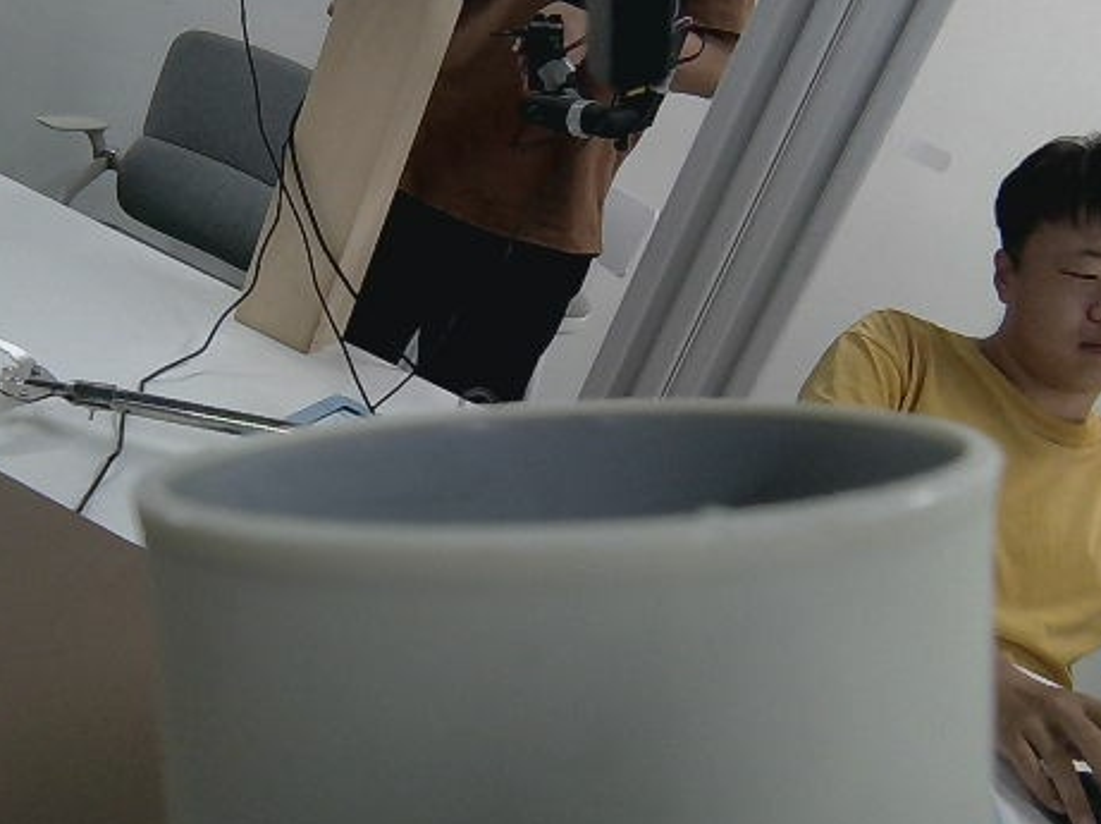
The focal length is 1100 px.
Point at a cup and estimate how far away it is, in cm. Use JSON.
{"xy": [591, 674], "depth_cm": 10.7}
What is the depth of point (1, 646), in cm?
45.5
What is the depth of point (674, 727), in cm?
10.8
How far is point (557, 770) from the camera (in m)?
0.108
